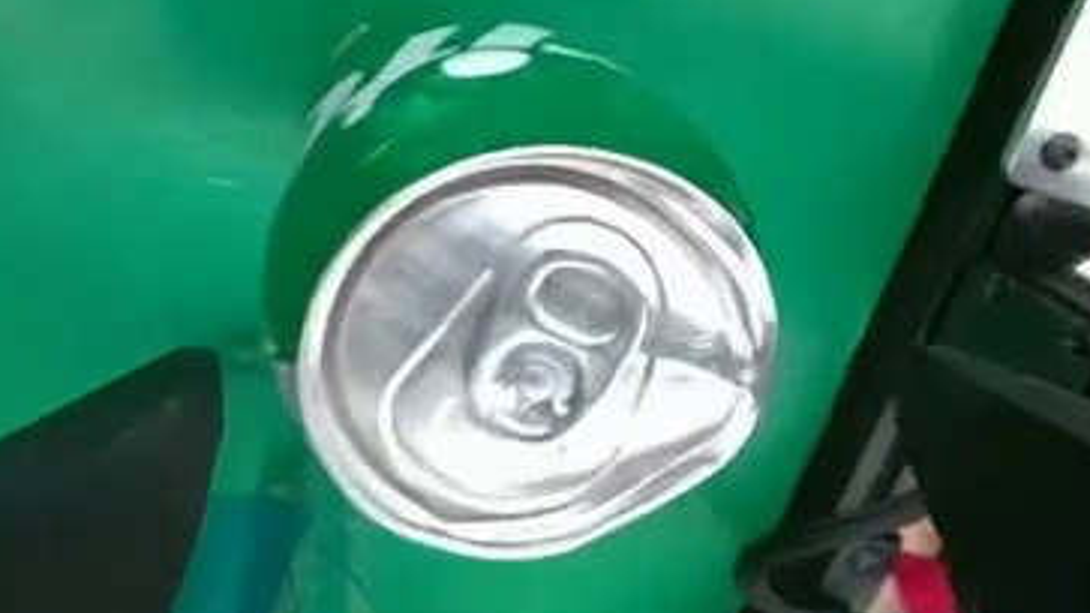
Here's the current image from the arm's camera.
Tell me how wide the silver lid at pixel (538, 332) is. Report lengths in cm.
It's about 5.6 centimeters across.
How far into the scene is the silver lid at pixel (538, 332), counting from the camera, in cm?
Its depth is about 11.4 centimeters.
